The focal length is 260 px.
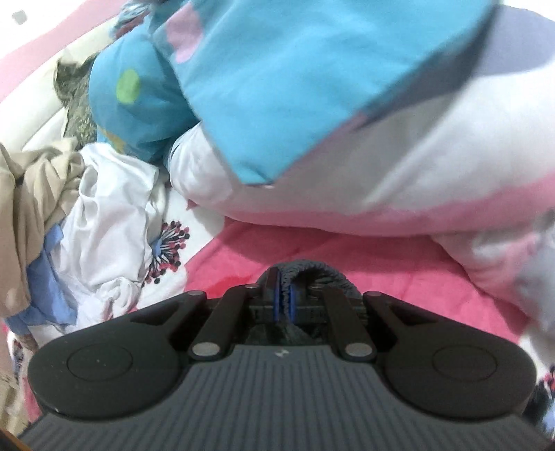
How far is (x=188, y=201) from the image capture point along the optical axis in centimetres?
42.5

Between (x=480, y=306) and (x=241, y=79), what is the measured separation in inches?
12.28

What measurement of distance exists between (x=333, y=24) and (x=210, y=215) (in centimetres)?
33.2

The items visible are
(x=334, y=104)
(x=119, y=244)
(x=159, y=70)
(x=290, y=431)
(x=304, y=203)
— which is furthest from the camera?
(x=119, y=244)

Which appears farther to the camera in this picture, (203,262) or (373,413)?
(203,262)

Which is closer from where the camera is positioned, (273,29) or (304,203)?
(273,29)

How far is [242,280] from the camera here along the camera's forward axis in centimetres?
31.6

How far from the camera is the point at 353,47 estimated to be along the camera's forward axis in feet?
0.330

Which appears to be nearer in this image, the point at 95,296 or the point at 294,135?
the point at 294,135

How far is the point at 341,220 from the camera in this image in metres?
0.192

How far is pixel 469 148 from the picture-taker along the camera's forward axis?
114 millimetres

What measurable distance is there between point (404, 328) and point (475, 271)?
0.715 ft

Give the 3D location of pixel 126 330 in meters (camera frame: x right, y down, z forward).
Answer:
(-0.043, 0.032, 0.057)

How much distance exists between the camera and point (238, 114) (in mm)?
132

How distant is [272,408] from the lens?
0.127ft

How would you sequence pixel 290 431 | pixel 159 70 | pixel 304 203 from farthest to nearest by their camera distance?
pixel 159 70 → pixel 304 203 → pixel 290 431

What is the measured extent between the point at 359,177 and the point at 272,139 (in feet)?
0.198

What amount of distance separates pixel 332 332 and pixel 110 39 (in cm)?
104.4

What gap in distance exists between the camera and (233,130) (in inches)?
5.23

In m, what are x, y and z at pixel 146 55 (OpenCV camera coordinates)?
(-0.173, -0.207, 0.255)

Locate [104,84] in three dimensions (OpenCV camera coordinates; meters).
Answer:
(-0.263, -0.195, 0.283)

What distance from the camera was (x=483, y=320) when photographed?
19.8 cm

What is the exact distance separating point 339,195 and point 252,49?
0.350 feet
